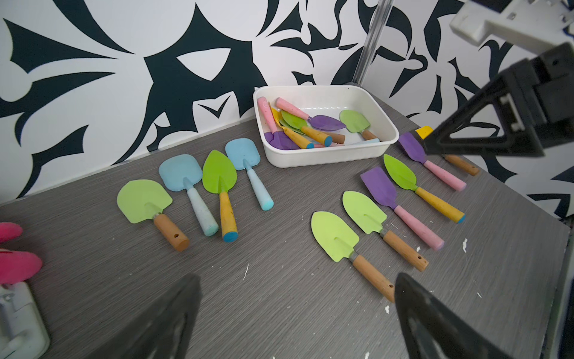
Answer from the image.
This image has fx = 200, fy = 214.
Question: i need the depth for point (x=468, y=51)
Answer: roughly 0.560 m

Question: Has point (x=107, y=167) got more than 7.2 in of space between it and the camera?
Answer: yes

